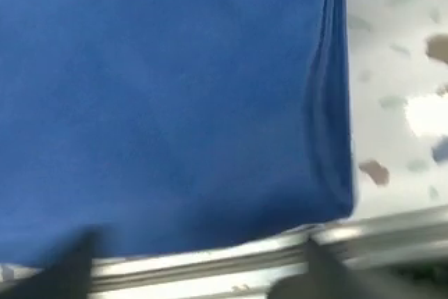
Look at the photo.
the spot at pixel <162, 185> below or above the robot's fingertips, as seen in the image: Above.
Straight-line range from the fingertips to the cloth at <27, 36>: 24.4 centimeters.
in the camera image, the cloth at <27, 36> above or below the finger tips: Above.
